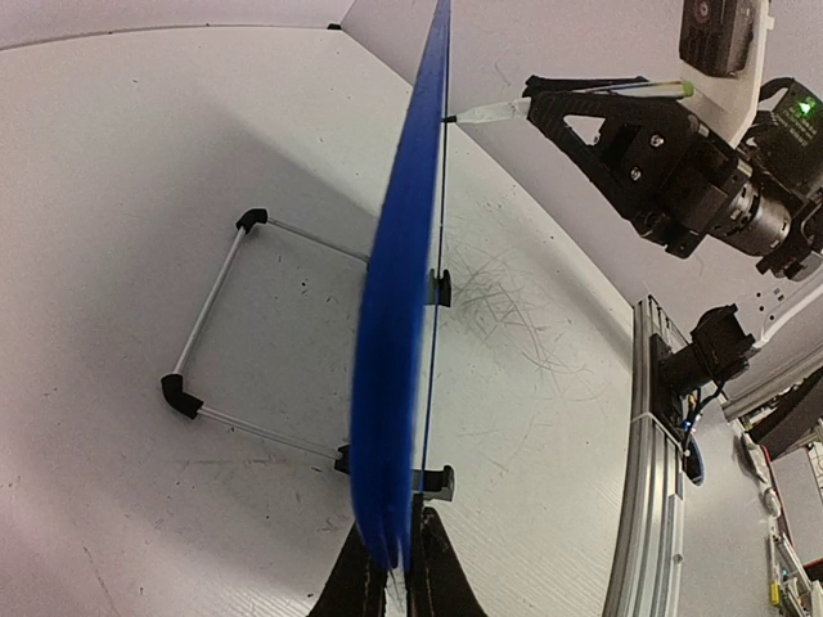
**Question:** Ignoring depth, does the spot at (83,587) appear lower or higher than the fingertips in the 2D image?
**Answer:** lower

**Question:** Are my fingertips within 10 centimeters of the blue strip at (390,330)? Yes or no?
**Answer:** yes

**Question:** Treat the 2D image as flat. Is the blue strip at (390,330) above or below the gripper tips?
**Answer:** above

